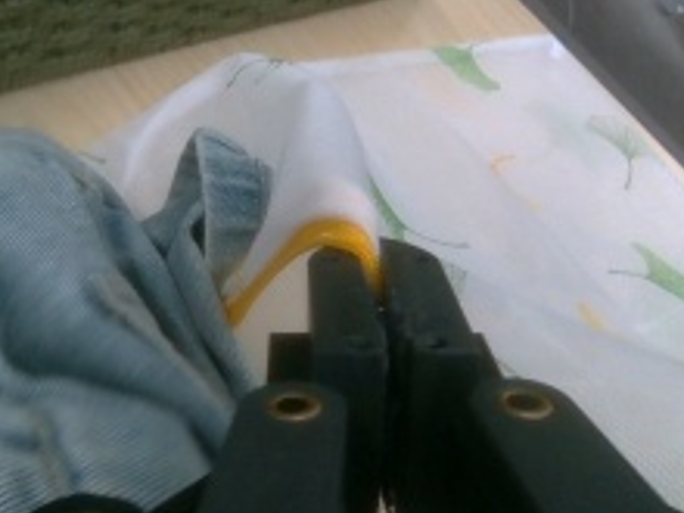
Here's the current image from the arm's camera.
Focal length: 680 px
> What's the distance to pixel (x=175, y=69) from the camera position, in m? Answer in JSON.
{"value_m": 0.330}
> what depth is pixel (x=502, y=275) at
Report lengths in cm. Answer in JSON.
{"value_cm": 33.9}
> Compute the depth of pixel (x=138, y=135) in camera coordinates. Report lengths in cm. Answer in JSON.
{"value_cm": 28.5}
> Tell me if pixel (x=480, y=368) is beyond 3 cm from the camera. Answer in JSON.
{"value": true}
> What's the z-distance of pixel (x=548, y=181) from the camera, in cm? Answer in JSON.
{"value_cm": 39.0}
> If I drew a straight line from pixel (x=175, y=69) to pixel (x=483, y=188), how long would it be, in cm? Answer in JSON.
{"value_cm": 17.2}
